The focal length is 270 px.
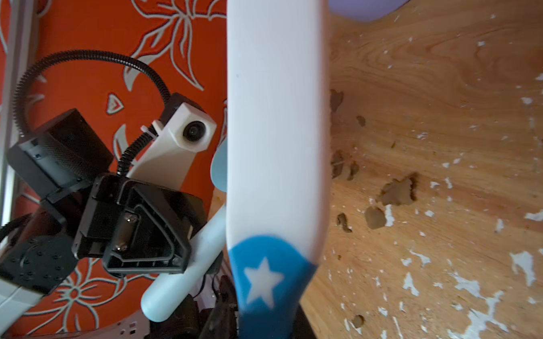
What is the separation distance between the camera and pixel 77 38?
52.7 centimetres

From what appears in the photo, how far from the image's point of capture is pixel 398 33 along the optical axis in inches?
11.00

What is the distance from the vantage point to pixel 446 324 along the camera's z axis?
210 millimetres

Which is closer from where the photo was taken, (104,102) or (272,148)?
(272,148)

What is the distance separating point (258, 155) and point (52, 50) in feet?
2.14

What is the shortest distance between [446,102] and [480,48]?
0.04m

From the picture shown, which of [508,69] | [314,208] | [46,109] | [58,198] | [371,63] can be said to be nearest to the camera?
[314,208]

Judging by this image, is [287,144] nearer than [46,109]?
Yes

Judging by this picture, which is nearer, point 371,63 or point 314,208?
point 314,208

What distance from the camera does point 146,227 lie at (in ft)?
0.68

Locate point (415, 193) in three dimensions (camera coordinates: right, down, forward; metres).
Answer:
(0.125, 0.019, 0.243)

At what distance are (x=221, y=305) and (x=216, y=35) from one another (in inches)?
26.61

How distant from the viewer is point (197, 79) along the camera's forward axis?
651 mm

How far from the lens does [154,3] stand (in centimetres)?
57.8

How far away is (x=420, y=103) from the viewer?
0.816 ft

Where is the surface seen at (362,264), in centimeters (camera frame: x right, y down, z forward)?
(9.1, 8.8, 27.9)

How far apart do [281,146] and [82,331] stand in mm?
839

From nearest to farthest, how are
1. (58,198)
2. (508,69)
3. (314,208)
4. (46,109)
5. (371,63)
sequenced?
(314,208)
(508,69)
(58,198)
(371,63)
(46,109)

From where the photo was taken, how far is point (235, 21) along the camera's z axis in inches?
2.94

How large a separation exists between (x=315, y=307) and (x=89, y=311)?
2.043ft

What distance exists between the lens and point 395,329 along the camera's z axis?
0.795 feet

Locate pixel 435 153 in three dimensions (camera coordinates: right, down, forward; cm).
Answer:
(13.6, -1.3, 23.2)

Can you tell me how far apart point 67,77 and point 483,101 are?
67.3cm
